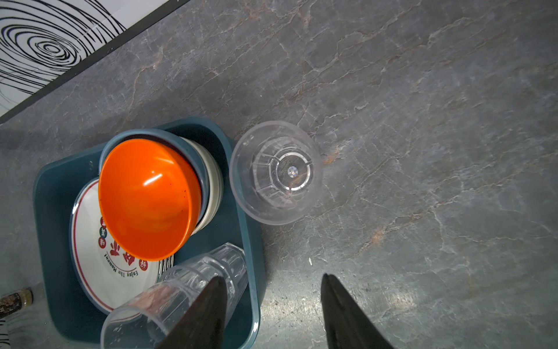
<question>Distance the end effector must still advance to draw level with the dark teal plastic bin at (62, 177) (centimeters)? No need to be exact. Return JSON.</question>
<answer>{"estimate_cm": 21}</answer>
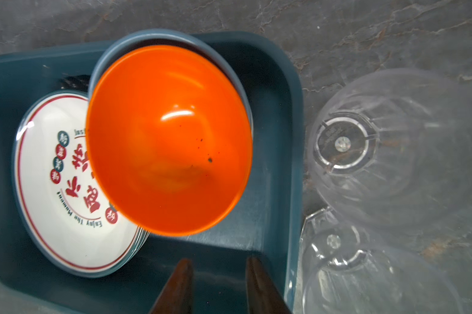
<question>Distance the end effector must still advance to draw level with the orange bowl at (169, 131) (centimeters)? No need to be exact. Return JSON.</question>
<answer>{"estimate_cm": 8}</answer>
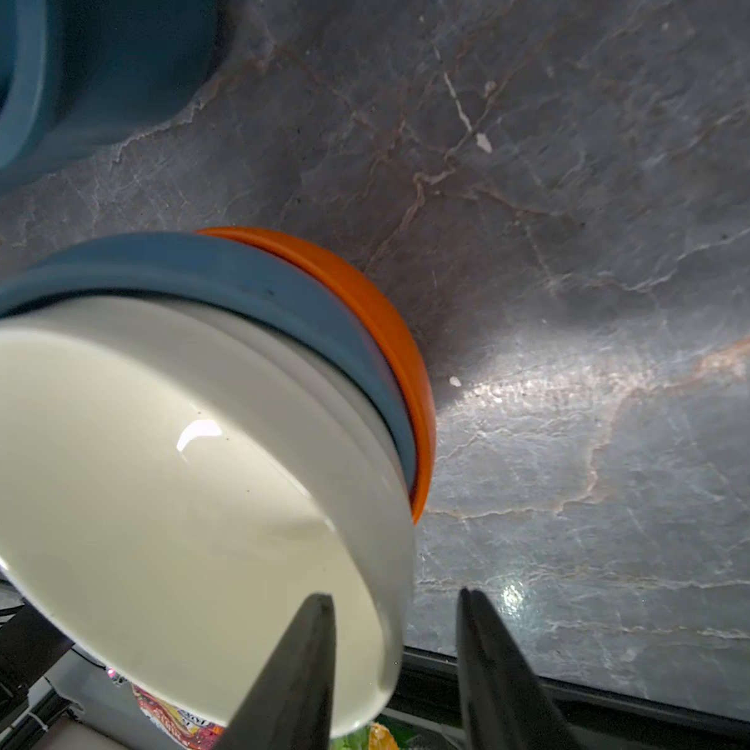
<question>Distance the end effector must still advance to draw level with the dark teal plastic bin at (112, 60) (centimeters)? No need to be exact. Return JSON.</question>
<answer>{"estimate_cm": 8}</answer>
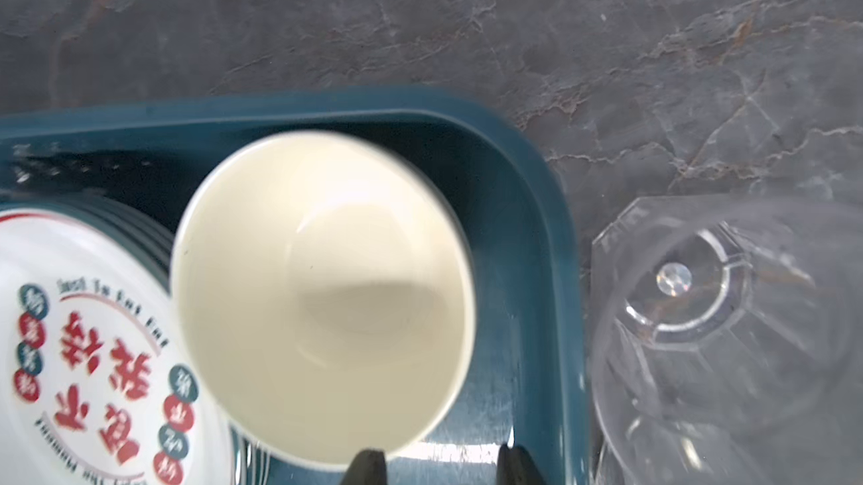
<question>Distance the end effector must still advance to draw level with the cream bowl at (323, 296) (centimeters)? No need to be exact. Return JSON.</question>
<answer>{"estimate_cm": 11}</answer>
